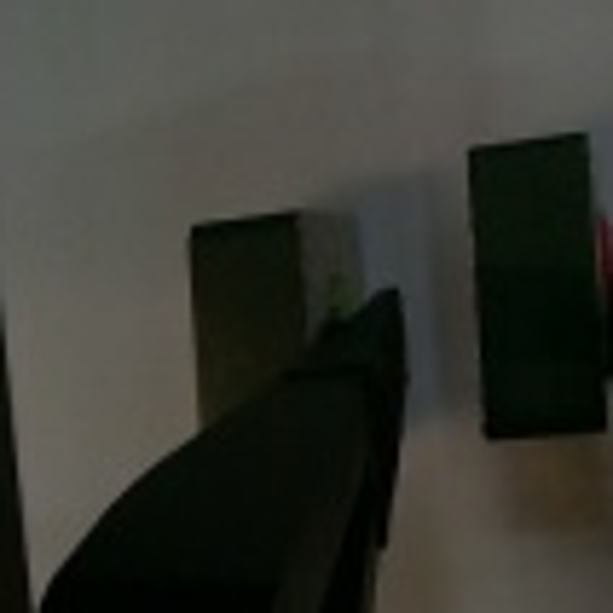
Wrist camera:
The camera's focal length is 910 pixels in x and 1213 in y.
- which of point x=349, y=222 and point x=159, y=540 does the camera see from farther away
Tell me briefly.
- Probably point x=349, y=222.
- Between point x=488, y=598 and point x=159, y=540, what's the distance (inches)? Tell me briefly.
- They're about 5 in apart.
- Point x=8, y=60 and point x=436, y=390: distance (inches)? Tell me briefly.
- Somewhere around 5 in.
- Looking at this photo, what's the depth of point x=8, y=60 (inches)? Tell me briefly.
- About 9 in.
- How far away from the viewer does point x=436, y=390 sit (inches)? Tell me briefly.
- That's 7 in.
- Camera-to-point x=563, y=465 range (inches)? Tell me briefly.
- About 7 in.
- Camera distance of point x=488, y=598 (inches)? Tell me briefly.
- About 7 in from the camera.
